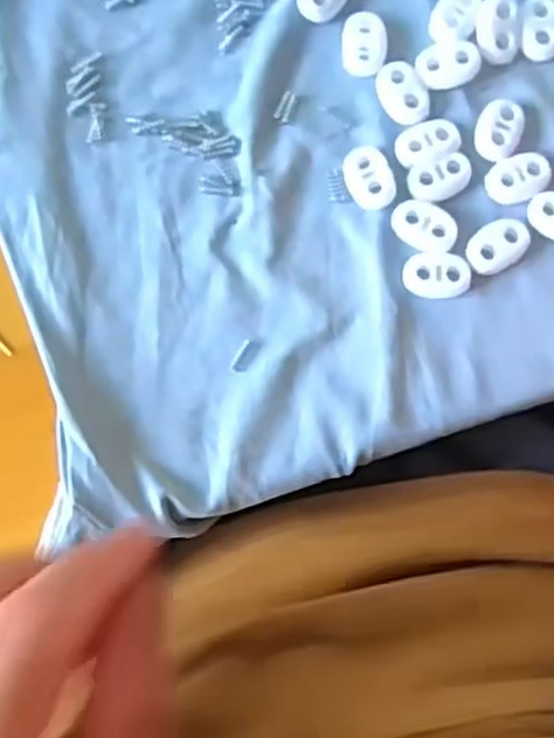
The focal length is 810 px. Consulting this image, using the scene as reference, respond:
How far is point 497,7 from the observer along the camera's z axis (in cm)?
29.5

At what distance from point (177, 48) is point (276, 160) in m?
0.055

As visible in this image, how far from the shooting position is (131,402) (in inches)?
10.77

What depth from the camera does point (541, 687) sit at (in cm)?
21.2

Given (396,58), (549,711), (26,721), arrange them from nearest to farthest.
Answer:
(26,721) < (549,711) < (396,58)

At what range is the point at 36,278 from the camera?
281mm

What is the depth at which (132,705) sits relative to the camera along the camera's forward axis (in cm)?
18.2

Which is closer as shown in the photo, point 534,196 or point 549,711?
point 549,711

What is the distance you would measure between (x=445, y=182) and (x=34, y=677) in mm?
206

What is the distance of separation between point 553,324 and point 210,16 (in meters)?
0.161

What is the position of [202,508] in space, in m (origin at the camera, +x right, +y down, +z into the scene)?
(-0.024, 0.046, 0.266)

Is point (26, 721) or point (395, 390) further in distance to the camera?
point (395, 390)

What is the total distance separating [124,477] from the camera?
0.868 ft

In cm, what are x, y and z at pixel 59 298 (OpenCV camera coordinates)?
(-7.2, -2.3, 28.0)

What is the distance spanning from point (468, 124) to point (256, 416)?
125 millimetres

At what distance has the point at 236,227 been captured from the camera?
0.944 ft

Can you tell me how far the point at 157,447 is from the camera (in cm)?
27.0

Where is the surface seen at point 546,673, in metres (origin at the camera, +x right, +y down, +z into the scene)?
(0.076, 0.086, 0.218)

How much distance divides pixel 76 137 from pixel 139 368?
0.276 feet

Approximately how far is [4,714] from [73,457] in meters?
0.112

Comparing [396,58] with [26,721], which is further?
[396,58]

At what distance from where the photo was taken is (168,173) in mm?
293

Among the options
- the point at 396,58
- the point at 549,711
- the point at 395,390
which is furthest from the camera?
the point at 396,58
